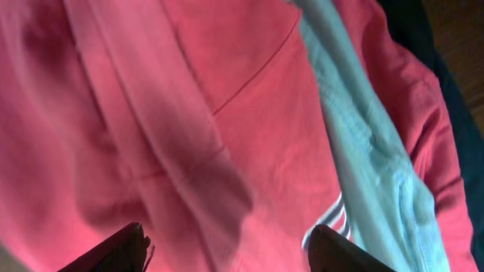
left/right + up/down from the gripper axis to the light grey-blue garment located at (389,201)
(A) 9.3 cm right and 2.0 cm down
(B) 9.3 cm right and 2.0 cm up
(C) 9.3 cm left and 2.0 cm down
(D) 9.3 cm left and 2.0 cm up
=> (A) 9.3 cm right and 2.0 cm down
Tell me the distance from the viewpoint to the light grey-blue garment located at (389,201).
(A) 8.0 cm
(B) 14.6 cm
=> (B) 14.6 cm
